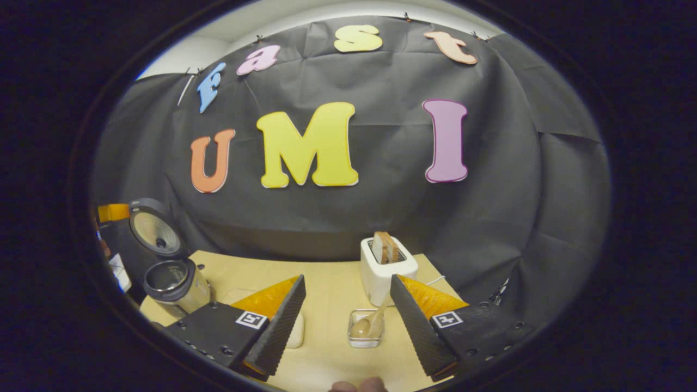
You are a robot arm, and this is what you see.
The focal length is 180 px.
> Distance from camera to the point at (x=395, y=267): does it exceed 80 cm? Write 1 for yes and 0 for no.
0
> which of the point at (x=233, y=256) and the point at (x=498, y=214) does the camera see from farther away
The point at (x=233, y=256)
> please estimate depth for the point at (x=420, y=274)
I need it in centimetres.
Roughly 54.8 cm
